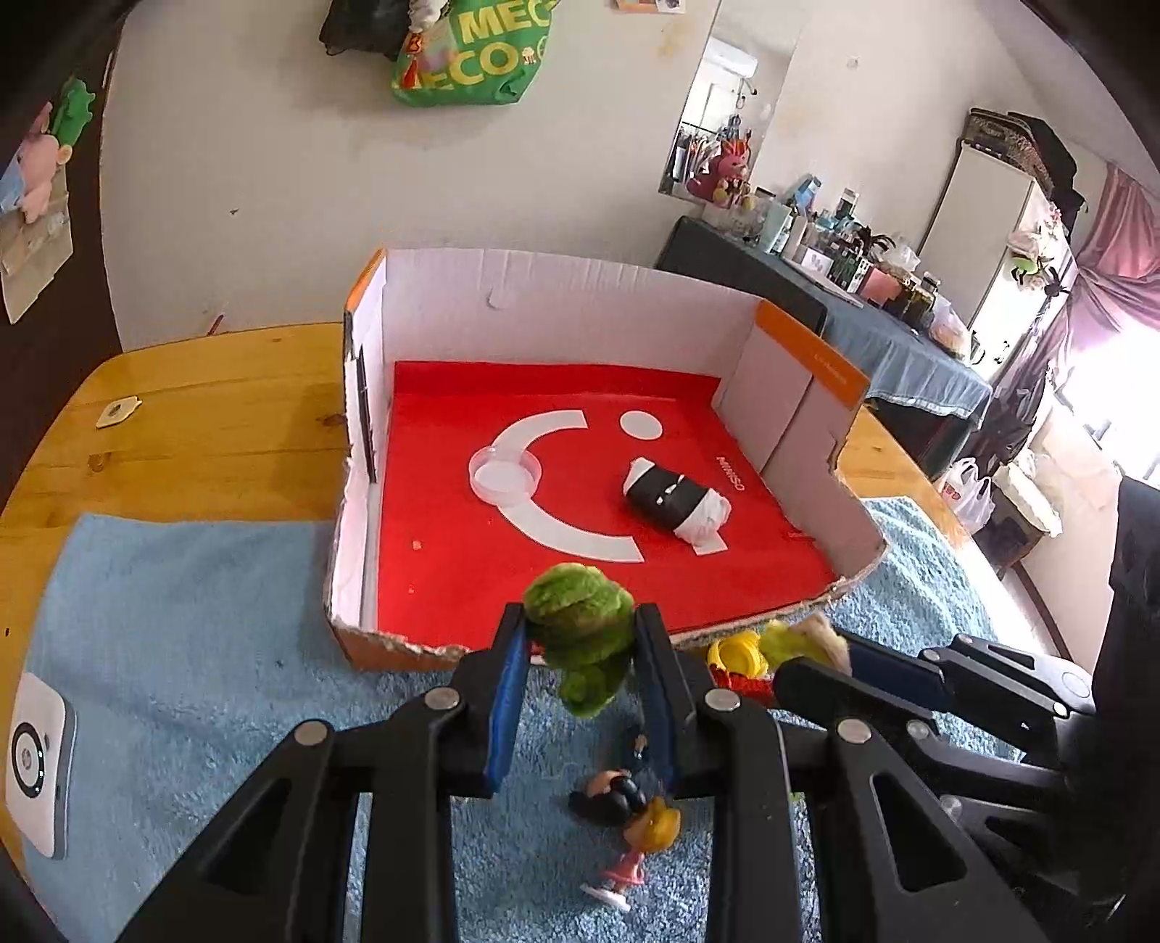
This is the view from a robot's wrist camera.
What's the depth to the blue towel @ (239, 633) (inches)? Around 6.1 in.
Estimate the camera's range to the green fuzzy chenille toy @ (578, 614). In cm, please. That's 10.7 cm.
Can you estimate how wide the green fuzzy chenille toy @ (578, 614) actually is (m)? 0.025 m wide.
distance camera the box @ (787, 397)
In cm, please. The camera is 29.0 cm from the box @ (787, 397).
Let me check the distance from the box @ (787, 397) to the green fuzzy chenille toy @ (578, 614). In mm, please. Around 258 mm, point to point.
